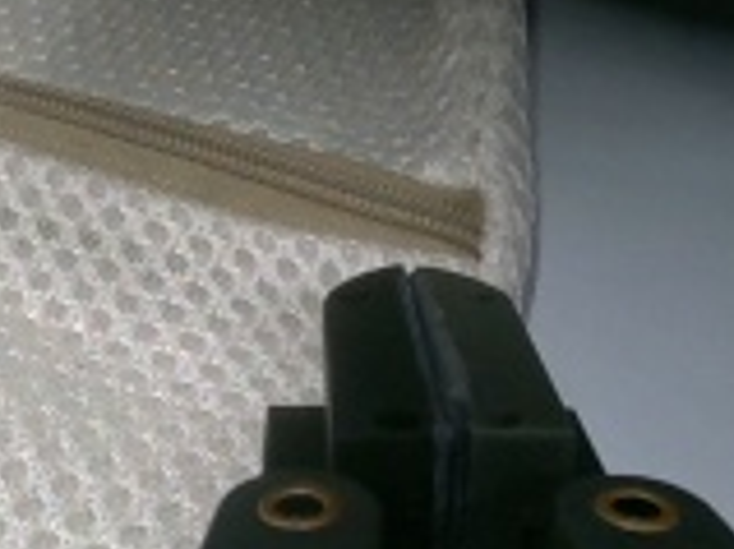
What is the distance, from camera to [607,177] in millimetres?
135

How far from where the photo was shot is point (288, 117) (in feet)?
0.439

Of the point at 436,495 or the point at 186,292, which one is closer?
the point at 436,495

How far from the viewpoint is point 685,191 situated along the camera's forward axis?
0.135m

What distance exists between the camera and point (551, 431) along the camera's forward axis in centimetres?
7.7

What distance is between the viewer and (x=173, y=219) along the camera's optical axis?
11.4 cm

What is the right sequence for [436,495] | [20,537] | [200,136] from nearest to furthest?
[436,495], [20,537], [200,136]

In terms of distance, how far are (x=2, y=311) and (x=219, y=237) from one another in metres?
0.028

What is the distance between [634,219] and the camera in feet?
0.433

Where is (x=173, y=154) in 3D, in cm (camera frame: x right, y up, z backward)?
(-2.4, 1.5, -12.7)

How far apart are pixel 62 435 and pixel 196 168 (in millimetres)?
38

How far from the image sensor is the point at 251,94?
0.450 ft

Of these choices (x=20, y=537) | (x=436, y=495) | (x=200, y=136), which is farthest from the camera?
(x=200, y=136)

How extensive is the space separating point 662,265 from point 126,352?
0.219 ft

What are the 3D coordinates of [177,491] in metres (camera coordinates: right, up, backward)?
(-0.018, -0.021, -0.093)

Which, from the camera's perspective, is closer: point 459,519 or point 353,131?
point 459,519

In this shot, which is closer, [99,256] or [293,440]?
[293,440]

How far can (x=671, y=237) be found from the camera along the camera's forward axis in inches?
5.14

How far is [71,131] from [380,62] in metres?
0.043

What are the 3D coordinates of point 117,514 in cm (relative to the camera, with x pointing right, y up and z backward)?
(-2.4, -2.3, -9.4)

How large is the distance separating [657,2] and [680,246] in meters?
0.045

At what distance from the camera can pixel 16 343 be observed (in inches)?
4.39
